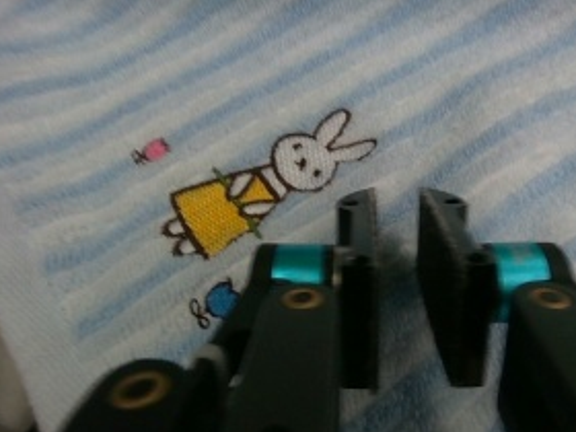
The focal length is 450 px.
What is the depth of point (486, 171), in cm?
15.2
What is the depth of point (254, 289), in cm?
8.1
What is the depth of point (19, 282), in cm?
13.8
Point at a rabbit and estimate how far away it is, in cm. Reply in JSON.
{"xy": [223, 206], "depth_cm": 15.6}
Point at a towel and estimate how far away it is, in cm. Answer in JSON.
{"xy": [157, 101], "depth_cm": 17.5}
